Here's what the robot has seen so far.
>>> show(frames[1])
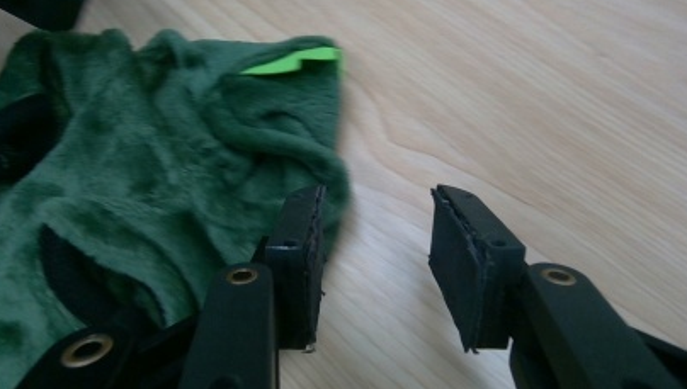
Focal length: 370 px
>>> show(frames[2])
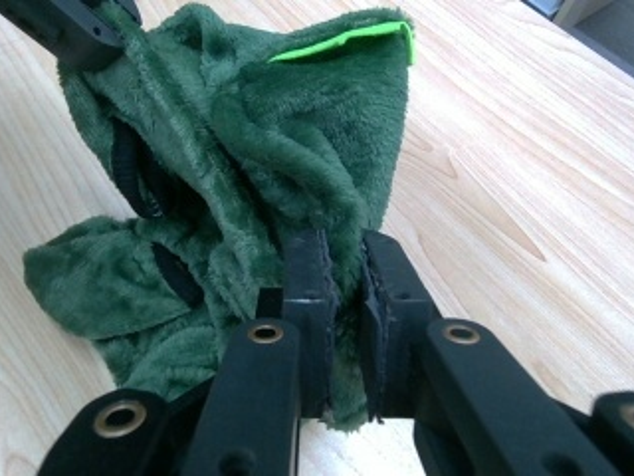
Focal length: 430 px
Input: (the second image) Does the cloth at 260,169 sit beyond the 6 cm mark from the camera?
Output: yes
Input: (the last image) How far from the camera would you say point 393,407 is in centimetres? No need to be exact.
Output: 8
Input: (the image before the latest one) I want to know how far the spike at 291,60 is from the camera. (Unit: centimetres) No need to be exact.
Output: 14
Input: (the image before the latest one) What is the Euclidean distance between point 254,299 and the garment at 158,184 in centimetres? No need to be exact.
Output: 8
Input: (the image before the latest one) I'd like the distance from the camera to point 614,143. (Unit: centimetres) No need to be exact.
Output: 14
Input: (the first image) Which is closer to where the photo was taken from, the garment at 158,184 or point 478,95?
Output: garment at 158,184
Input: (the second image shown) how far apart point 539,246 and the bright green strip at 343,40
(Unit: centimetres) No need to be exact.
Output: 20
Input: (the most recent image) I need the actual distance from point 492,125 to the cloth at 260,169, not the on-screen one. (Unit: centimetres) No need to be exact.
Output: 24
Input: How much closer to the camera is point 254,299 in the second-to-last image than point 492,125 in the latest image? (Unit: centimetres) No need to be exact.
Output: 24
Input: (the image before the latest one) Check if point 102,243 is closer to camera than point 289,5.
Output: yes
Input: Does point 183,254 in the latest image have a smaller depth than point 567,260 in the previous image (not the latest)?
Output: no
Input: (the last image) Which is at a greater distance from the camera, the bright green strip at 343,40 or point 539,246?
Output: point 539,246
